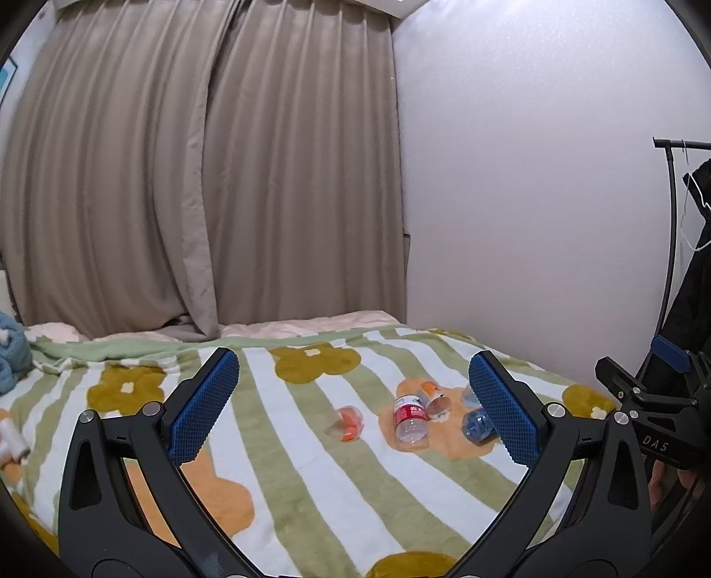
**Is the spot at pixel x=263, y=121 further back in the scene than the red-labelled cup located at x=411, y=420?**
yes

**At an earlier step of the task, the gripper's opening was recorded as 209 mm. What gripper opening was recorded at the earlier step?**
The recorded gripper opening was 209 mm.

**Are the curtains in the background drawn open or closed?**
Drawn closed.

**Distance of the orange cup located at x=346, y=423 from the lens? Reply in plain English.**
Close to 498 mm.

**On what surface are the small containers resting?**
They are resting on a bed covered with a striped, flower-patterned sheet.

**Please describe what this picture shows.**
The picture shows a gripper with blue pads facing a patterned bed on which several small containers lie, with long greyish-brown curtains and a pale wall behind.

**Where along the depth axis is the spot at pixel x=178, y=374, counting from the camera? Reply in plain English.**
601 mm.

